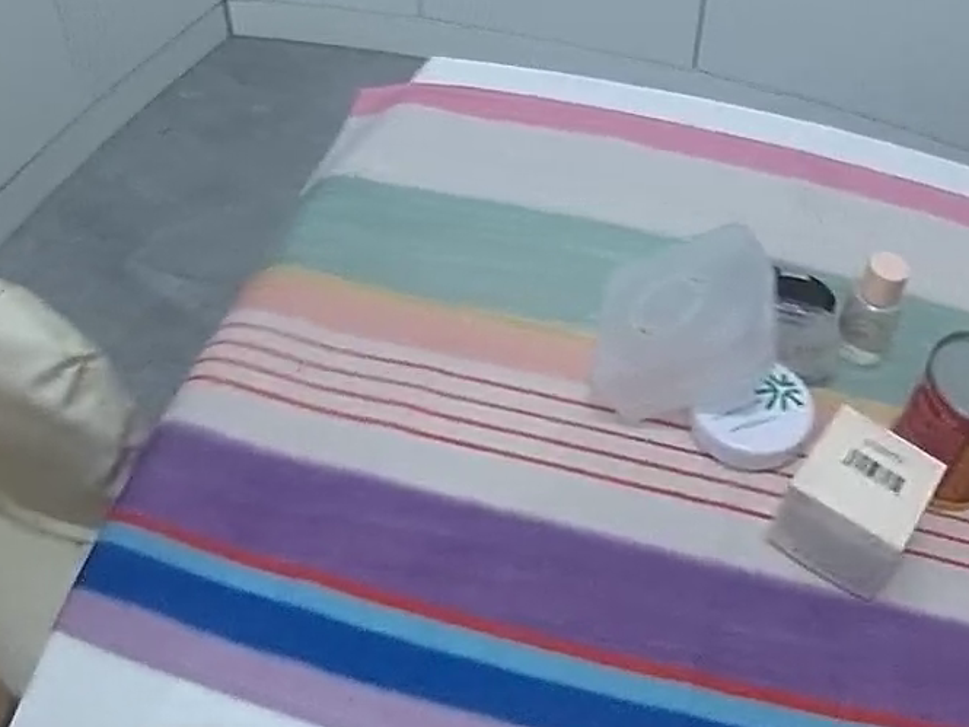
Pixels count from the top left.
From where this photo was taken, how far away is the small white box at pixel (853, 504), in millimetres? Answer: 333 millimetres from the camera.
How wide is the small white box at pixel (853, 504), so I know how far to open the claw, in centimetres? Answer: Maybe 5.1 centimetres.
